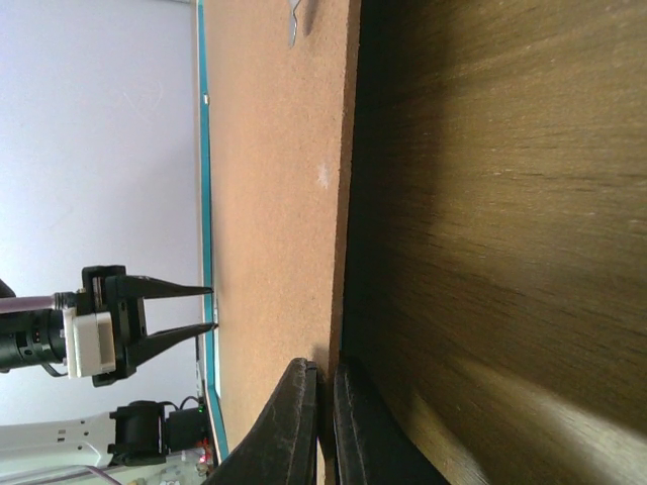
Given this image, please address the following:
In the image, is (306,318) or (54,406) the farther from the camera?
(54,406)

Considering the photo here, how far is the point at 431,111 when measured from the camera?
3.46 inches

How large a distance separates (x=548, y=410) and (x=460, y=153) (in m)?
0.049

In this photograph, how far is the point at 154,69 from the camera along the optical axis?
0.796 m

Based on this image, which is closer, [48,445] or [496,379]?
[496,379]

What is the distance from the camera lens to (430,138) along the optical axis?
89 millimetres

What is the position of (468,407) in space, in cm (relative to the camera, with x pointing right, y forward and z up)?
(3.0, 8.1, -3.4)

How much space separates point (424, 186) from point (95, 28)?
895mm

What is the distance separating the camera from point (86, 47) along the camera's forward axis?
0.748m

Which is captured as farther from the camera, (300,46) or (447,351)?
(300,46)

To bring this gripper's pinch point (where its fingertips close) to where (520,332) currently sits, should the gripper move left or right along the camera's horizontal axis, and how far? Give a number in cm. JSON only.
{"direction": "right", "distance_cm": 3.3}

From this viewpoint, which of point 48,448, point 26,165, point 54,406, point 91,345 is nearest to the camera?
point 91,345

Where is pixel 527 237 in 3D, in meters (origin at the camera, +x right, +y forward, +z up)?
(0.034, 0.066, 0.001)

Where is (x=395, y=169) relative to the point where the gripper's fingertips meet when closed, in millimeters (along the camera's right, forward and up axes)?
(18, 7, 52)

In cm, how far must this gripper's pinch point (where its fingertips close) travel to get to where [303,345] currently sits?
4.2

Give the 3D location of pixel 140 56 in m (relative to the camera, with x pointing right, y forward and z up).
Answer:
(-0.370, 0.783, 0.376)

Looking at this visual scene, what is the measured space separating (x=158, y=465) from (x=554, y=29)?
28.93 inches

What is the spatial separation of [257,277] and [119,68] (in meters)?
0.765

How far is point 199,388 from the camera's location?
83.4 centimetres

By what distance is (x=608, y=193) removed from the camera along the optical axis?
5.3cm

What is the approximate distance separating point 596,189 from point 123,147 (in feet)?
2.936

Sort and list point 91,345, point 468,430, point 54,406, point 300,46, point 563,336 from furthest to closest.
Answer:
point 54,406 → point 91,345 → point 300,46 → point 468,430 → point 563,336

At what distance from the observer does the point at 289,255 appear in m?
0.153

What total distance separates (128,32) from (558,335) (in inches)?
36.55

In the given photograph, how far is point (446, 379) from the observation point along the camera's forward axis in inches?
3.45

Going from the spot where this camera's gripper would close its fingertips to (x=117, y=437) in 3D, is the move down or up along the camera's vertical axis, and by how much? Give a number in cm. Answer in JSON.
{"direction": "down", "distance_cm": 24.8}

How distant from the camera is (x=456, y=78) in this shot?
8.0 centimetres
